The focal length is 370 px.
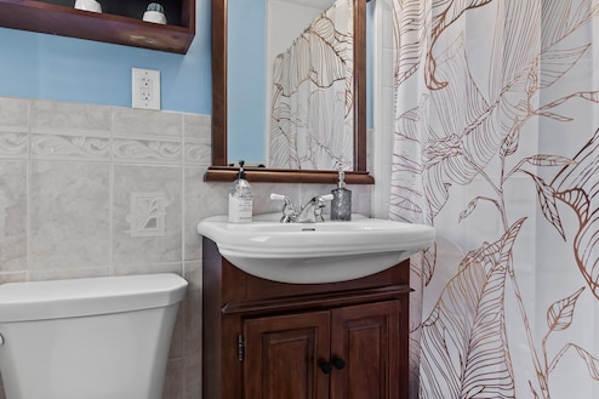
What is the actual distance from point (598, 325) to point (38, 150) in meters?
1.50

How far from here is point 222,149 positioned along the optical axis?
126 cm

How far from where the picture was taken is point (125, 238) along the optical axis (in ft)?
3.83

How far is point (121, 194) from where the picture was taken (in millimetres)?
1161

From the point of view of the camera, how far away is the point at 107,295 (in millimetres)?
929

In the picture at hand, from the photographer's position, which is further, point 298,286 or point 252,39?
point 252,39

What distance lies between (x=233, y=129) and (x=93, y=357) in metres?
0.79

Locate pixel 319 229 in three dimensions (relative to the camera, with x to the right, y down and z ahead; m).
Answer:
(0.06, 0.10, 1.18)

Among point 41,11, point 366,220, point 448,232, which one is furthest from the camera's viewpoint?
point 366,220

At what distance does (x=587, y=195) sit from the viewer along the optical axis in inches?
32.7

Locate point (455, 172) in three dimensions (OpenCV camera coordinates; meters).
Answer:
(0.49, -0.08, 1.16)

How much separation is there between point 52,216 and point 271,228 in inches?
25.1

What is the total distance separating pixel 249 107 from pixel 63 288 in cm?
79

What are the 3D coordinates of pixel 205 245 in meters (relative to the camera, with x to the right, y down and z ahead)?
(-0.30, 0.15, 1.20)

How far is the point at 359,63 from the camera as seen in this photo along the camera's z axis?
1502 millimetres

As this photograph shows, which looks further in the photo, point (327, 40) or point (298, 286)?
point (327, 40)

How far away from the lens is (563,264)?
2.88ft

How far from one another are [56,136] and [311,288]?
862mm

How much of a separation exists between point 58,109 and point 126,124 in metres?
0.18

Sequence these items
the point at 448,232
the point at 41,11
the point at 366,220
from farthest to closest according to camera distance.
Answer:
1. the point at 366,220
2. the point at 448,232
3. the point at 41,11

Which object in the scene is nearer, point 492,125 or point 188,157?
point 492,125

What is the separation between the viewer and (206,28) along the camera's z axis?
1.26 m

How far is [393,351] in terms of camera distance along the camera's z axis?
1159 millimetres
